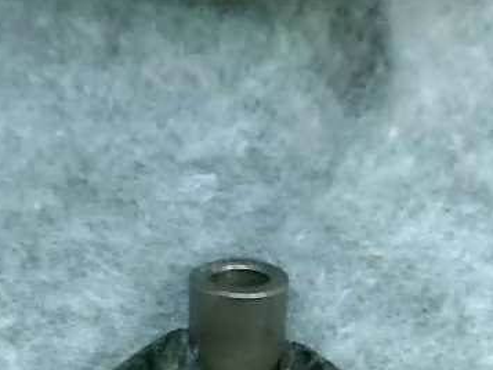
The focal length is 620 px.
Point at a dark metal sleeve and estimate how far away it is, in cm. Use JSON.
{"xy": [238, 294], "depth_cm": 10.4}
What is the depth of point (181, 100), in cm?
10.6
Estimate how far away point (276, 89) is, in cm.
10.5
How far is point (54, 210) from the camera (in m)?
0.113
